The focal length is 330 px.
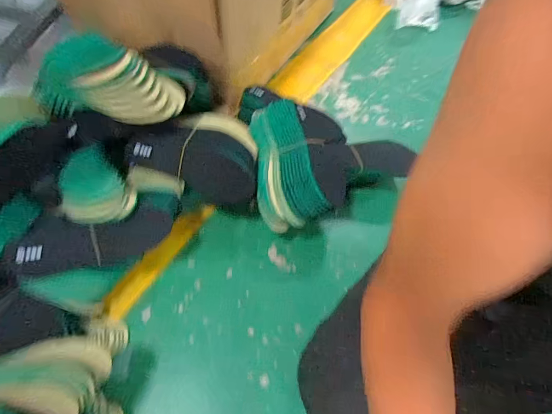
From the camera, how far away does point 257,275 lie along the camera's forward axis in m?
0.646

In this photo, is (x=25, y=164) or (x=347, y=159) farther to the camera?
(x=347, y=159)

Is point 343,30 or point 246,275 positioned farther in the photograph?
point 343,30

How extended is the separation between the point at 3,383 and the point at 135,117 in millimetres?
422

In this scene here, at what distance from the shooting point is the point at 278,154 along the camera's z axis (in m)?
0.633

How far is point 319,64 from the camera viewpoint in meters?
1.037

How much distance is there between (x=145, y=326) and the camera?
587 millimetres

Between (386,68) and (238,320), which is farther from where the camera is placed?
(386,68)

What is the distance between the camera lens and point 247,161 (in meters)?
0.676

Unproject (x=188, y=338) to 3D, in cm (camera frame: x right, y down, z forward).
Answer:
(-15.2, 23.0, 58.3)

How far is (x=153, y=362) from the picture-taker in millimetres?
554

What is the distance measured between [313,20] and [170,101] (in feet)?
2.101

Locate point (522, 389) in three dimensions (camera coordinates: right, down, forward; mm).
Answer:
(245, 181, 331)

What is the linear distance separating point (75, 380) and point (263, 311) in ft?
0.982

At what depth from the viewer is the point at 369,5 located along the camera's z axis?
1.211m

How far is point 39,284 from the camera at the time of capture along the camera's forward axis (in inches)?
21.69

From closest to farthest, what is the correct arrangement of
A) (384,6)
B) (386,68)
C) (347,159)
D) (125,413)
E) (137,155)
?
(125,413), (137,155), (347,159), (386,68), (384,6)

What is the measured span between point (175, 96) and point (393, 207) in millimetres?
500

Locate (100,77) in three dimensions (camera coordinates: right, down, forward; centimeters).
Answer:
(-30.3, -22.4, 57.4)

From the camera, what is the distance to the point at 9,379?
15.87 inches

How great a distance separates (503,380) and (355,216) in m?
0.423

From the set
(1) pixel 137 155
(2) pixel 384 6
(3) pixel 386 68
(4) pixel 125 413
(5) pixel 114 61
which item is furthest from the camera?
(2) pixel 384 6

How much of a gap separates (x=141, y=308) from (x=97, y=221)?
0.175 meters
